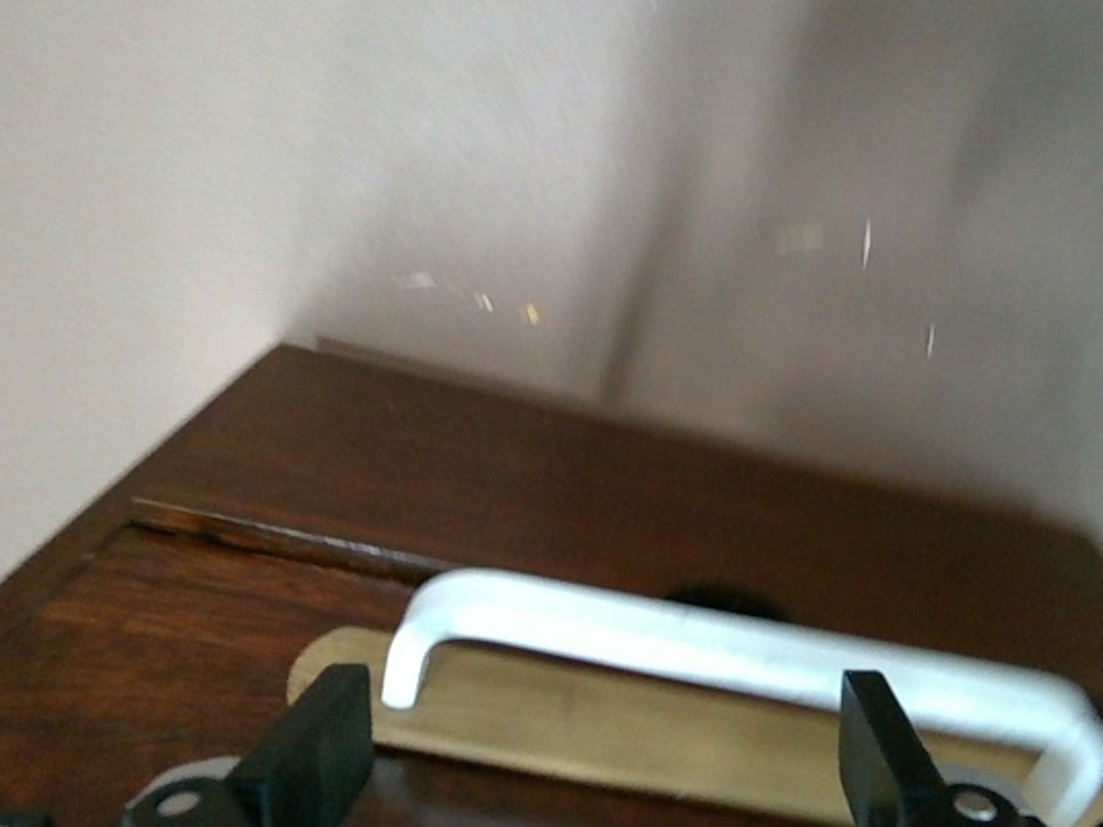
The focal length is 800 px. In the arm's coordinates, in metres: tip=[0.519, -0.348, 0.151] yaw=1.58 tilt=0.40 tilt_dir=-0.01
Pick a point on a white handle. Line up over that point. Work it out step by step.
White handle: pixel (745, 656)
Spot straight below the gripper: (631, 352)
Gap right in the picture ≈ 0.029 m
Gap up in the picture ≈ 0.004 m
Picture right, in the arm's axes = (cos(yaw), sin(yaw)) = (cos(1.58), sin(1.58)) = (-0.009, 1.000)
Picture up, in the arm's axes = (-sin(yaw), cos(yaw)) = (-1.000, -0.009)
Move = gap right × picture right + gap up × picture up = 0.029 × (-0.009, 1.000) + 0.004 × (-1.000, -0.009) = (-0.004, 0.029) m
Goal = tip + move = (0.519, -0.348) + (-0.004, 0.029) = (0.515, -0.319) m
Length of the move = √((-0.004)² + 0.029²) = 0.029 m
Lined up before the move (within 0.02 m)? 0.029 ≥ 0.02, so no
